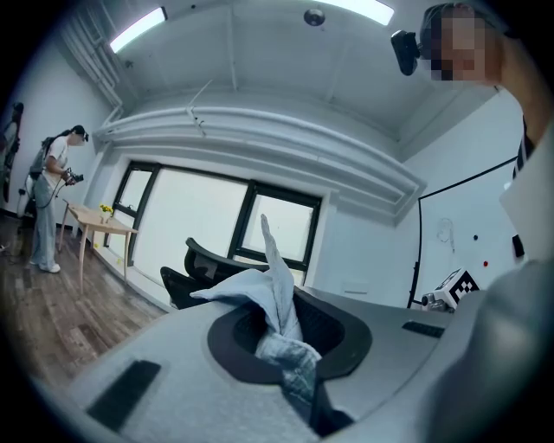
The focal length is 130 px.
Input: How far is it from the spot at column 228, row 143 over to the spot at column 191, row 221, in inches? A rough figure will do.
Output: Approximately 42 inches.
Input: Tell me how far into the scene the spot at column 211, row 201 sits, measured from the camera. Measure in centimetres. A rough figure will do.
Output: Approximately 159 centimetres.
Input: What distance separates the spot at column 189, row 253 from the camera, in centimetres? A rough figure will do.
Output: Approximately 37 centimetres.
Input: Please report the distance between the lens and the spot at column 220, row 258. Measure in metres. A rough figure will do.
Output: Approximately 0.30 metres.
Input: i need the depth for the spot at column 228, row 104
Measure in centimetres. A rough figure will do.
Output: Approximately 137 centimetres.
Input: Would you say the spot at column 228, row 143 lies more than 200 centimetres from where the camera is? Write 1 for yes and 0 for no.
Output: 0
